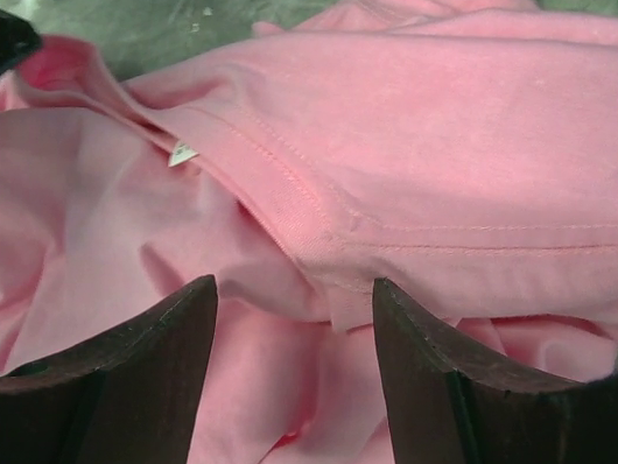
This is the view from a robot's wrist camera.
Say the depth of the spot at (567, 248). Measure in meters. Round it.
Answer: Somewhere near 0.13 m.
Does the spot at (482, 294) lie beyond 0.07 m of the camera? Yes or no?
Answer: Yes.
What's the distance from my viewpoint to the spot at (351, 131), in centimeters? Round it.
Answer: About 15 cm from the camera.
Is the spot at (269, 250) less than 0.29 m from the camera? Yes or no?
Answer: Yes.
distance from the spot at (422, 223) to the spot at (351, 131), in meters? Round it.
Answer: My estimate is 0.04 m.
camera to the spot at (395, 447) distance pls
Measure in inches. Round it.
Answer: It's about 4 in away.
